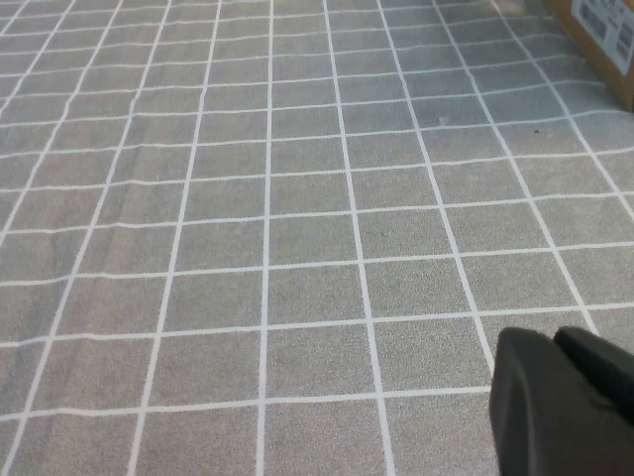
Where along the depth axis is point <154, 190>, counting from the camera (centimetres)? around 35.9 centimeters
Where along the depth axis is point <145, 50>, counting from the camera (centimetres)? around 49.9 centimeters
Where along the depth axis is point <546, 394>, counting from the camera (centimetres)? around 8.5 centimeters
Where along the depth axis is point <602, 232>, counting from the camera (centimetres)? around 31.2 centimeters
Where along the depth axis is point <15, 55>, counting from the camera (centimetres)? around 50.5 centimeters
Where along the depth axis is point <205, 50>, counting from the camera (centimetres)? around 49.5 centimeters
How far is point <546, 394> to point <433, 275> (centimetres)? around 21.4 centimeters
